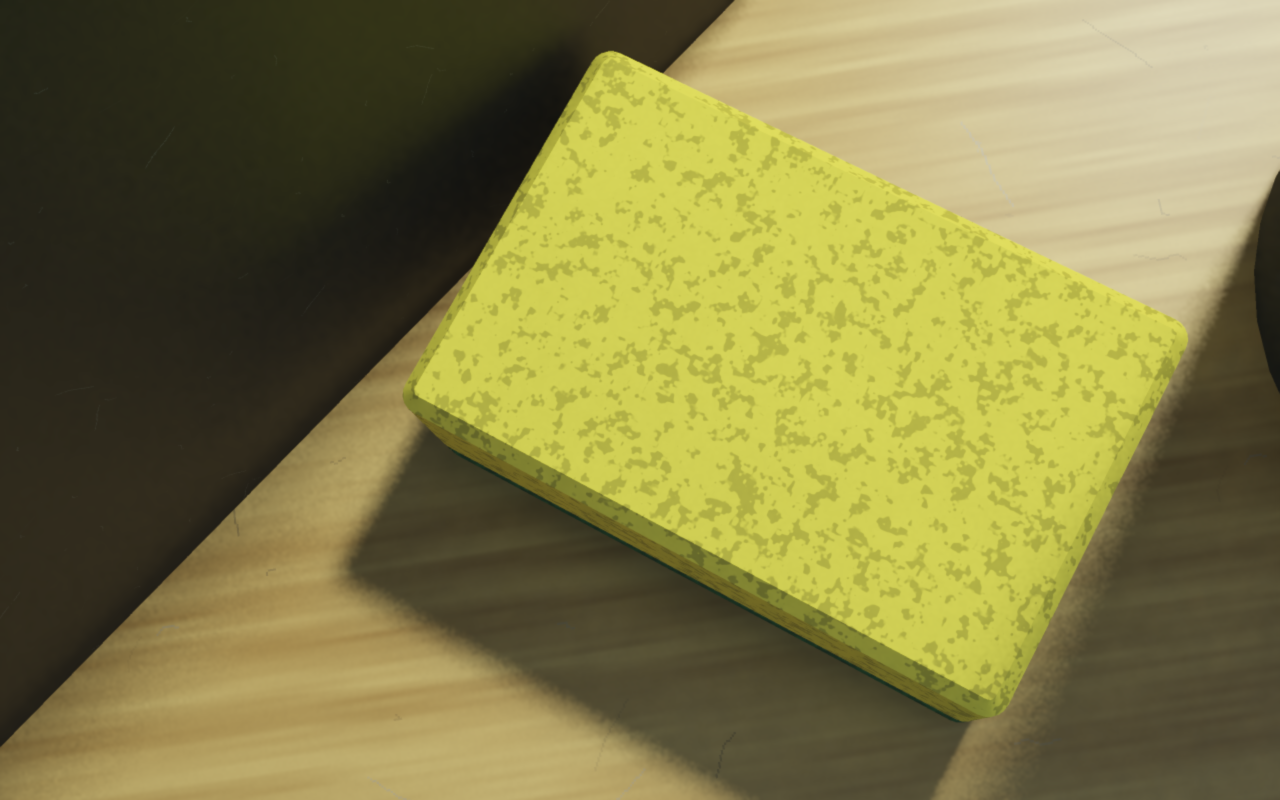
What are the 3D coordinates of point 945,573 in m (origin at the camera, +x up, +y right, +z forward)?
(-0.022, 0.038, 0.203)

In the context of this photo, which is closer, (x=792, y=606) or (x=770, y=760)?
(x=792, y=606)

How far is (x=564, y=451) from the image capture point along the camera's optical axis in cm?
21.0

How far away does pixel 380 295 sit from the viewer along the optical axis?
232mm

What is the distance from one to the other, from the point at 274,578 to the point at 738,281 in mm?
86

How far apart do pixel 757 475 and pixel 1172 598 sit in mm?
69

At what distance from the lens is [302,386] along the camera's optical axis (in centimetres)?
23.4

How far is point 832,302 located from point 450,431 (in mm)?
53

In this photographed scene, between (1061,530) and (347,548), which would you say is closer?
(1061,530)

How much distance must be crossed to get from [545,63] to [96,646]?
0.360 ft

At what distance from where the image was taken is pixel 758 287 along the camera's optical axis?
0.698ft

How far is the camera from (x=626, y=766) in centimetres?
23.5

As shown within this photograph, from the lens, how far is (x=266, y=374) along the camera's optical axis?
221 millimetres

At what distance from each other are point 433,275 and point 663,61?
0.163 ft

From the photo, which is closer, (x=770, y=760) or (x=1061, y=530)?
(x=1061, y=530)

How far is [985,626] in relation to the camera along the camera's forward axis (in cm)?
20.1

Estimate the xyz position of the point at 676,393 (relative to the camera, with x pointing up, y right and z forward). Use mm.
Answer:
(1, 5, 210)

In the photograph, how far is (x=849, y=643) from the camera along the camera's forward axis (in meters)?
0.20

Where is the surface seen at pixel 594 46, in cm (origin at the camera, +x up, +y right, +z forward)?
(5.0, -0.6, 22.8)

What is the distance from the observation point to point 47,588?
215mm

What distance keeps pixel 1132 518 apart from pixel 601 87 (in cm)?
9.8
